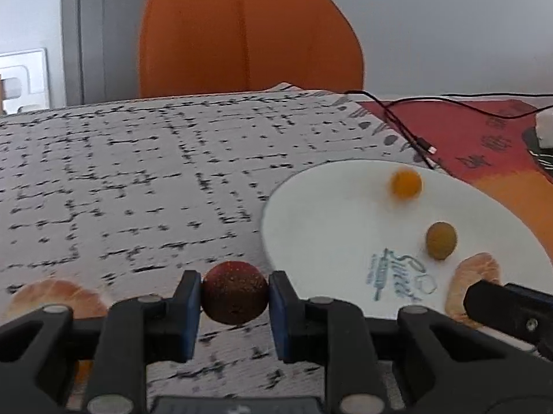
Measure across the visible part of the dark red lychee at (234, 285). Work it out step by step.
Actual span ≈ 2.2 cm
Edges: (234, 260), (234, 325)
Span in pixels = 325 - 260 = 65 px
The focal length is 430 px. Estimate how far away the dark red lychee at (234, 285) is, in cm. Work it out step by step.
Distance = focal length · actual span / span in pixels = 430 · 2.2 / 65 = 14.6 cm
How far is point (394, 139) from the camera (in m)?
0.452
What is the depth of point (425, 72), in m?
1.034
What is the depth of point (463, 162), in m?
0.456
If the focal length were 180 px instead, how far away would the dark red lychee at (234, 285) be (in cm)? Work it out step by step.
Distance = focal length · actual span / span in pixels = 180 · 2.2 / 65 = 6.1 cm
